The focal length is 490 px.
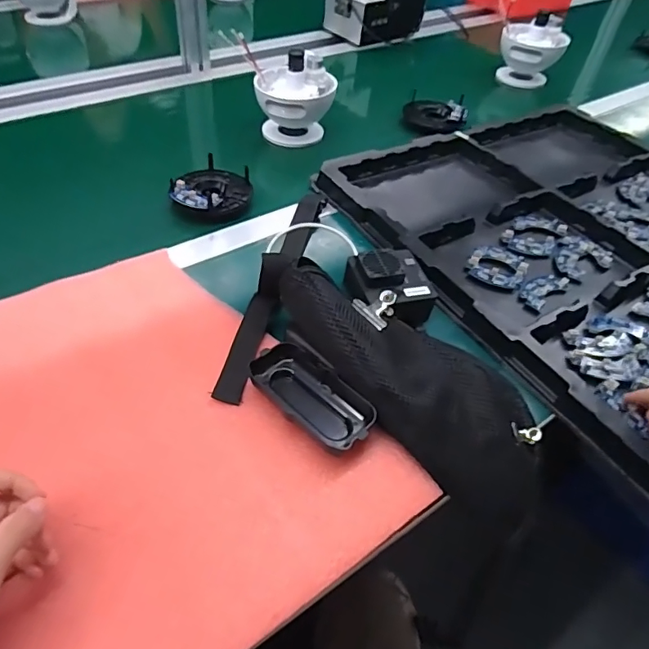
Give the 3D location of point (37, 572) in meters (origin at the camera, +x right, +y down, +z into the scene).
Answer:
(-0.178, 0.154, 0.283)

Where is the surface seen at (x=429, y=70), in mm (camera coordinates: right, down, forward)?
(238, -582, 1191)

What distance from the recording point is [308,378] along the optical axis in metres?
0.420

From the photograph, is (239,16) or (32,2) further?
(239,16)

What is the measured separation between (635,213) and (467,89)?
0.684 meters

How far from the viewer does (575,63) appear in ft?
5.861

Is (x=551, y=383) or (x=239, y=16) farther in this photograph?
(x=239, y=16)

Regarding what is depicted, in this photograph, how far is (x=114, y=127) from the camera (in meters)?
1.560

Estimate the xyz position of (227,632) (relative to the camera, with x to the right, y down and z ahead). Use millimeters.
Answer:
(-60, 191, 288)

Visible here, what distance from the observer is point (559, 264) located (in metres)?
0.593

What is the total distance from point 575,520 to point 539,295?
0.694 metres

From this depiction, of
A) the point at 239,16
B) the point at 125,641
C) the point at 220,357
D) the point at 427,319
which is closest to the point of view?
the point at 125,641

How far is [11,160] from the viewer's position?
1.289 m

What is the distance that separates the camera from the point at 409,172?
0.734 m

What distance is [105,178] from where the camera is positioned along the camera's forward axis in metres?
1.597

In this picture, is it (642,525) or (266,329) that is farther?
(642,525)

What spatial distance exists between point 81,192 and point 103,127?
21.2 cm

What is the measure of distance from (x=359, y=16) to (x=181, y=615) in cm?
110.7

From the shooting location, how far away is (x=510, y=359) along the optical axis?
0.484m

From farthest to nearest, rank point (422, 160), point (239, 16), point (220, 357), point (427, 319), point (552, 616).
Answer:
point (239, 16) > point (552, 616) > point (422, 160) > point (427, 319) > point (220, 357)

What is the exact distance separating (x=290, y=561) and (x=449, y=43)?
1201 mm

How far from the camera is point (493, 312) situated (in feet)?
1.619

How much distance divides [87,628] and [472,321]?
0.417 m
